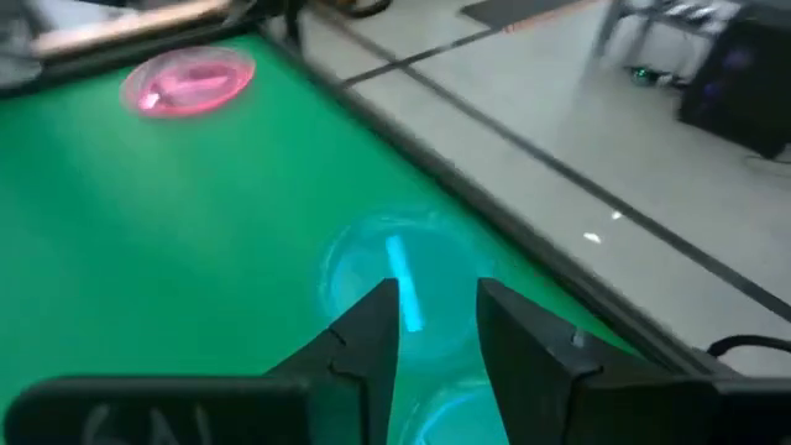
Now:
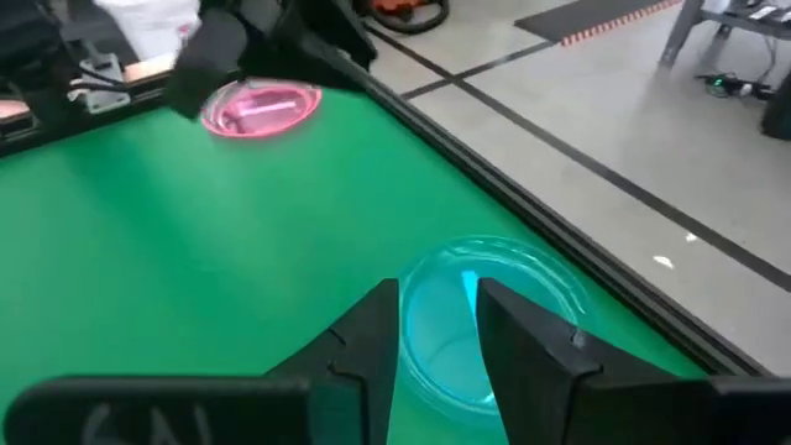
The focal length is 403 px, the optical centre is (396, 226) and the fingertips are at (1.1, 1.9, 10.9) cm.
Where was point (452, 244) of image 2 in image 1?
[379, 212]
